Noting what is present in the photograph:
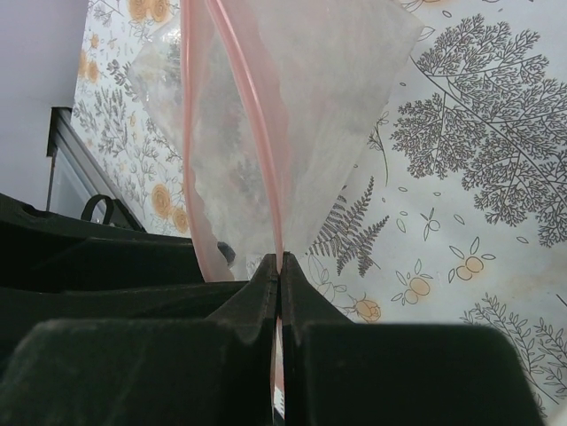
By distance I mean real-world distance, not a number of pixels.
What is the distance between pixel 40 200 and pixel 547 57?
2.458ft

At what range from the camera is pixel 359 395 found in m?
0.030

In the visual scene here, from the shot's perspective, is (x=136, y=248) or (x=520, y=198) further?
(x=520, y=198)

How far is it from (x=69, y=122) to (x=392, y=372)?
0.637m

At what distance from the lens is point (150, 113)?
37.4cm

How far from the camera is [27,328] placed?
0.082 meters

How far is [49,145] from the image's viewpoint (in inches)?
23.01

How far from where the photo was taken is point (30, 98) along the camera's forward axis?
515 millimetres

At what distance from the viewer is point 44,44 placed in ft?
1.560

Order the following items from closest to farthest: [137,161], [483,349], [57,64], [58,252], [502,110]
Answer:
[483,349] → [58,252] → [502,110] → [137,161] → [57,64]

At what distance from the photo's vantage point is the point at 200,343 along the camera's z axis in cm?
3.3

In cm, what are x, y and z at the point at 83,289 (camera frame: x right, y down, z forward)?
(-7.4, 2.7, 12.8)

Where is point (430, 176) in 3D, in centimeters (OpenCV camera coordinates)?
(8.9, -2.5, 21.0)

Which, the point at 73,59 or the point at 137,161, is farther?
the point at 73,59

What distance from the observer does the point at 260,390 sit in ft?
0.188

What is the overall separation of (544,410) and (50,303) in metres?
0.243

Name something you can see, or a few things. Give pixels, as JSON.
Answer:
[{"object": "bag", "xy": [310, 106]}]
